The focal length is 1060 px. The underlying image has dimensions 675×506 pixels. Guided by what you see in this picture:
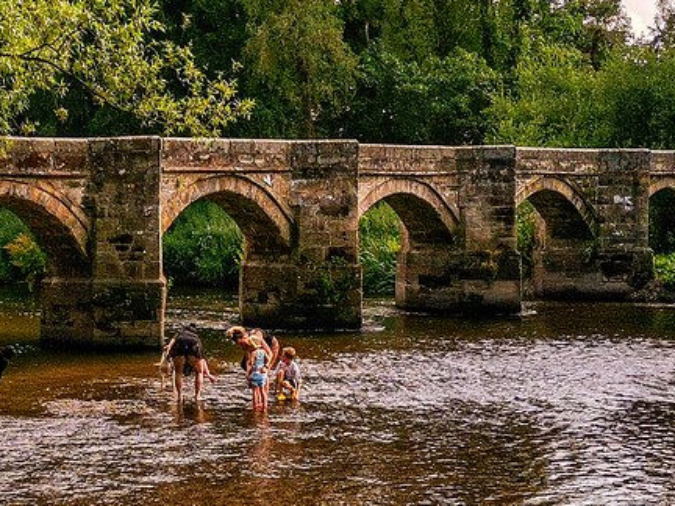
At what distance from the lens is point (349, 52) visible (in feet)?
117

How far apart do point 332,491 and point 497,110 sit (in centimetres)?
2809

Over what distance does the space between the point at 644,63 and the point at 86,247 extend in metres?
24.9

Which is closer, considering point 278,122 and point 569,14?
point 278,122

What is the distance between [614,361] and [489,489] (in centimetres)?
1065

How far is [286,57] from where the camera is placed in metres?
34.3

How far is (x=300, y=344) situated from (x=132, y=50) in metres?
13.2

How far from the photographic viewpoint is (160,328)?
20873mm

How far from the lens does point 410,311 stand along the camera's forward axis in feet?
97.8

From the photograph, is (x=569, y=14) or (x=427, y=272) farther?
(x=569, y=14)

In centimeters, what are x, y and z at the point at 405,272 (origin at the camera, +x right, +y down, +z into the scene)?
(182, 54, 2997)

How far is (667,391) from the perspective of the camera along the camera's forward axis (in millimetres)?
18448

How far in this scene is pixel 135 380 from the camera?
58.9 feet

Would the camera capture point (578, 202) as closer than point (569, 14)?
Yes

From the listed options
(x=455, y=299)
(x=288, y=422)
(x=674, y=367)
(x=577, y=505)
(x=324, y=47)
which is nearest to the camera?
(x=577, y=505)

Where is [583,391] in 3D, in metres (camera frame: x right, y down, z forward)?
(4.00, 2.29, 18.38)

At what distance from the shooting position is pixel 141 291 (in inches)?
813

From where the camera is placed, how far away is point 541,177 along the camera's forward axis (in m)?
30.7

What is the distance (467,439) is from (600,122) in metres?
26.3

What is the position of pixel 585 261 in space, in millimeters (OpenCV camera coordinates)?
(7237, 251, 33000)

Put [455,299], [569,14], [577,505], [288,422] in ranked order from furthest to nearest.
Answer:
[569,14]
[455,299]
[288,422]
[577,505]

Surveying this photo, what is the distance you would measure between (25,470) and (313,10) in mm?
24976

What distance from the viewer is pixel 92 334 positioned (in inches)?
820
